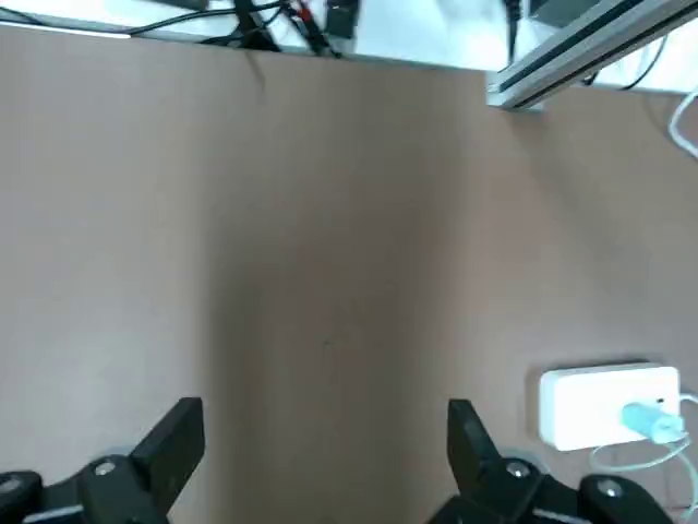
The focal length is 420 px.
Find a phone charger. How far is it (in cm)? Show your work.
Pixel: (650, 419)
Endpoints: (646, 438), (660, 407)
Size in pixels = √((660 - 646)² + (438 - 407)²) = 34 px
Real size ≈ 4.1 cm
Distance = focal length · real size / size in pixels = 420 · 4.1 / 34 = 50.6 cm
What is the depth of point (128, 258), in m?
0.40
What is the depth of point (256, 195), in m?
0.43
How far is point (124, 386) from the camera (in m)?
0.40
